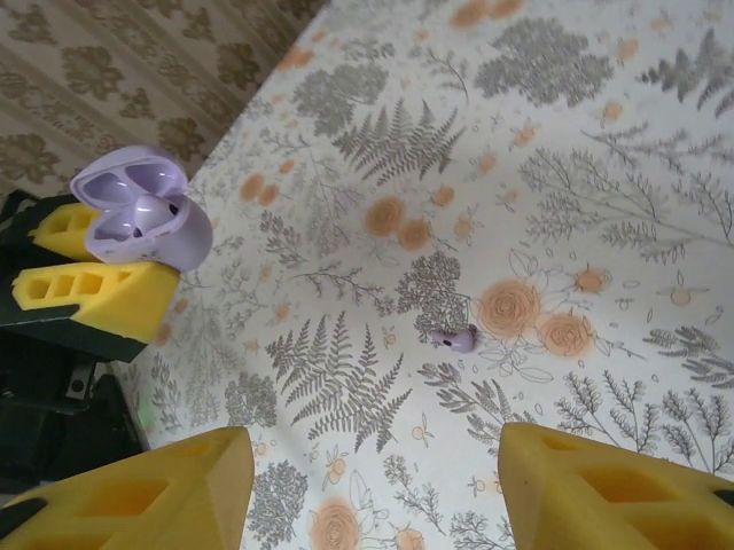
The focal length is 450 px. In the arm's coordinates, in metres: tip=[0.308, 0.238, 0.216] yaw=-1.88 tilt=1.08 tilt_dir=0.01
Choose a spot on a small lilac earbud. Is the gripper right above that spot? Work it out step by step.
Small lilac earbud: at (460, 343)
Spot straight below the gripper: (565, 504)
Gap right in the picture ~ -0.042 m
Gap up in the picture ~ 0.100 m
Picture right, in the arm's axes = (cos(yaw), sin(yaw)) = (cos(-1.88), sin(-1.88)) = (-0.304, -0.953)
Picture up, in the arm's axes = (-sin(yaw), cos(yaw)) = (0.953, -0.304)
Move = gap right * picture right + gap up * picture up = -0.042 * (-0.304, -0.953) + 0.100 * (0.953, -0.304) = (0.108, 0.010) m
Target = tip + move = (0.308, 0.238) + (0.108, 0.010) = (0.416, 0.248) m
Distance to move = sqrt(0.108**2 + 0.010**2) = 0.108 m
Lined up (within 0.02 m)? 0.108 >= 0.02, so no
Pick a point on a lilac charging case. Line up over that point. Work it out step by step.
Lilac charging case: at (135, 183)
Spot straight below the gripper: (565, 504)
Gap right in the picture ~ -0.093 m
Gap up in the picture ~ 0.105 m
Picture right, in the arm's axes = (cos(yaw), sin(yaw)) = (cos(-1.88), sin(-1.88)) = (-0.304, -0.953)
Picture up, in the arm's axes = (-sin(yaw), cos(yaw)) = (0.953, -0.304)
Move = gap right * picture right + gap up * picture up = -0.093 * (-0.304, -0.953) + 0.105 * (0.953, -0.304) = (0.128, 0.057) m
Target = tip + move = (0.308, 0.238) + (0.128, 0.057) = (0.436, 0.295) m
Distance to move = sqrt(0.128**2 + 0.057**2) = 0.140 m
Lined up to begin with (within 0.02 m)? 0.140 >= 0.02, so no
